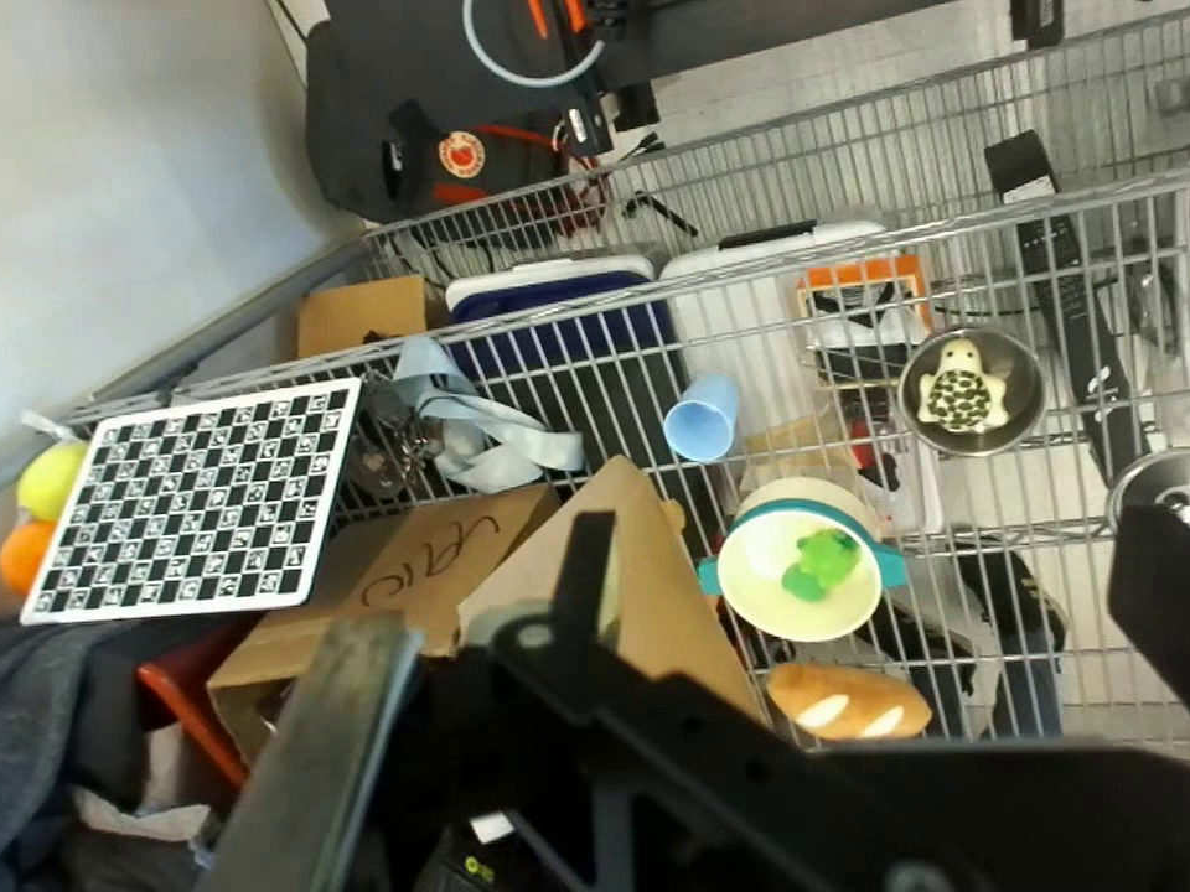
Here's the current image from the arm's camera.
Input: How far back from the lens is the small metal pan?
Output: 24.1 inches
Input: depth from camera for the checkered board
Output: 30.7 inches
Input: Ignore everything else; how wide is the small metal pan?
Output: 3.7 inches
